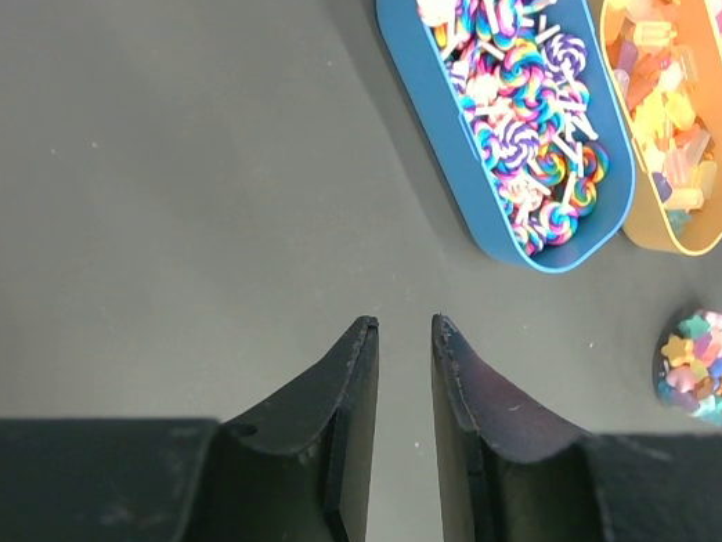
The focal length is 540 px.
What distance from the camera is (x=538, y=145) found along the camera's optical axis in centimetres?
29.7

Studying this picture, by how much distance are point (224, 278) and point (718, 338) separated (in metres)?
0.369

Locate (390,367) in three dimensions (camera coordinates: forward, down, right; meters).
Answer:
(0.298, 0.053, 0.017)

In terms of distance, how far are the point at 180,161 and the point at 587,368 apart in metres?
0.295

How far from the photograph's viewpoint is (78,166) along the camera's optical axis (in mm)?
221

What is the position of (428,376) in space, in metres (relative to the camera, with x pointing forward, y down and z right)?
(0.310, 0.061, 0.039)

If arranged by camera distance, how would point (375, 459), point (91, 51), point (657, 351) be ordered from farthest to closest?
point (657, 351) → point (375, 459) → point (91, 51)

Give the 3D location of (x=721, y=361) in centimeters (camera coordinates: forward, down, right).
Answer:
(39.2, 6.9, 27.5)

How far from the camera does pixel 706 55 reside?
335mm

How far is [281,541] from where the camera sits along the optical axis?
0.052 m

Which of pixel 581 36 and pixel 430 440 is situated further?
pixel 430 440

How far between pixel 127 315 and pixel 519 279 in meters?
0.219

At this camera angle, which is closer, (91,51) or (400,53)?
(91,51)

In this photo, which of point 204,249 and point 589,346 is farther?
point 589,346

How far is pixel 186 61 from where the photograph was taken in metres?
0.232

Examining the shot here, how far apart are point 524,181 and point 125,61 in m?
0.209

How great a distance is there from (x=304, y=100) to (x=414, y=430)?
19.0 cm

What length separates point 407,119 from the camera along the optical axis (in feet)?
0.925

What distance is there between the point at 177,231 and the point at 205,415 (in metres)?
0.086

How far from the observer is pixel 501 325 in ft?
1.079

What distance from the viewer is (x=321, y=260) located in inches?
10.67

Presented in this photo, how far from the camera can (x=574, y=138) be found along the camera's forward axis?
1.037 ft

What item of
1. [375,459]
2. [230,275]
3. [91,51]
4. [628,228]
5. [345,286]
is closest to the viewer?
[91,51]
